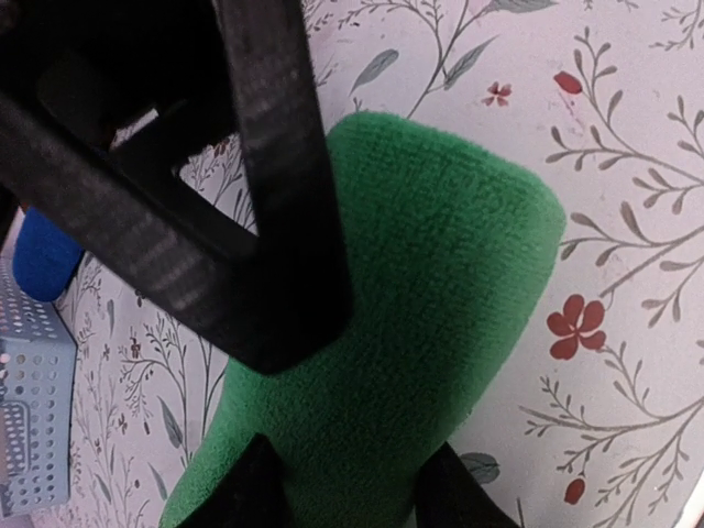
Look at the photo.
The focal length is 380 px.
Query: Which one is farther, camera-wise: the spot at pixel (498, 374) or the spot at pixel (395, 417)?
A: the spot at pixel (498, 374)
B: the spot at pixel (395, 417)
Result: A: the spot at pixel (498, 374)
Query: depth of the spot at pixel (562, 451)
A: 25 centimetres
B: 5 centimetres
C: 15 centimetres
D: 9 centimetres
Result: D: 9 centimetres
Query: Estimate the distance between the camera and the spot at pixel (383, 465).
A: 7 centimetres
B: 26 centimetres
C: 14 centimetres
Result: A: 7 centimetres
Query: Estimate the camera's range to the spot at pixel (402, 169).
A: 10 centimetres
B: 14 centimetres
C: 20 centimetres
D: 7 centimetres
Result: D: 7 centimetres
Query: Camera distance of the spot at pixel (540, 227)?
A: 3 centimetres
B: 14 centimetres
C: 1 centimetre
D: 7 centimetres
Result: D: 7 centimetres
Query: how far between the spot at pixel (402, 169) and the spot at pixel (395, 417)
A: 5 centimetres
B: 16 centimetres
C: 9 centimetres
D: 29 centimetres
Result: A: 5 centimetres
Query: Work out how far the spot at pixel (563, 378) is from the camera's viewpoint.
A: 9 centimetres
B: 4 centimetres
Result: A: 9 centimetres
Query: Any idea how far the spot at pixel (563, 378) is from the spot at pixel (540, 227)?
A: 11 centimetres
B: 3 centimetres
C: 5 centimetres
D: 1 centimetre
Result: C: 5 centimetres
